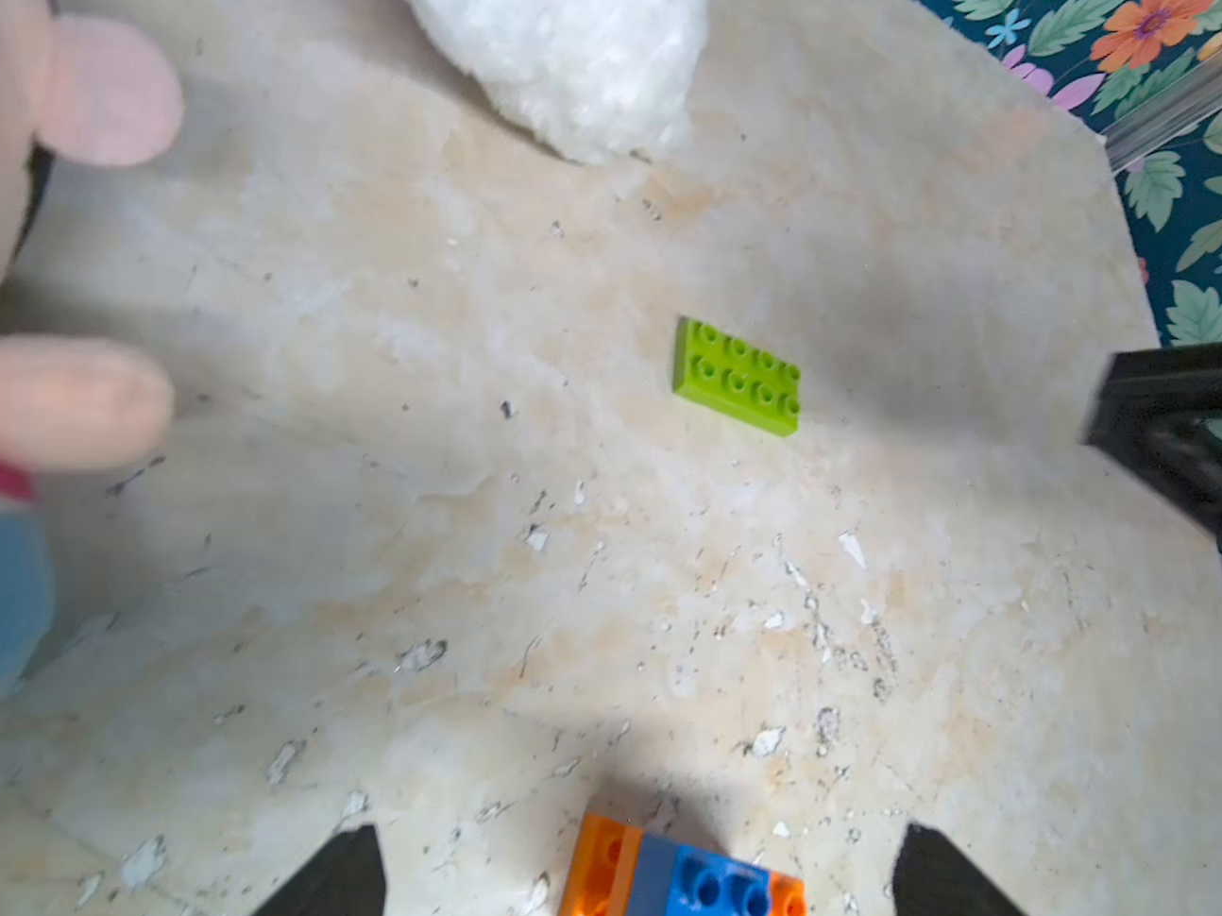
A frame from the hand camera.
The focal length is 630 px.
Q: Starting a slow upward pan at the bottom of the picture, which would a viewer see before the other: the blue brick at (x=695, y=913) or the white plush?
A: the blue brick
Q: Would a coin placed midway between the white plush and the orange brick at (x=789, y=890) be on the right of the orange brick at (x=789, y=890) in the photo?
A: no
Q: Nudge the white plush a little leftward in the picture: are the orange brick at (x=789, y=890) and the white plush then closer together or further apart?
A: further apart
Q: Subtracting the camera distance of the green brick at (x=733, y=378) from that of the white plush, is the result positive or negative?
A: negative
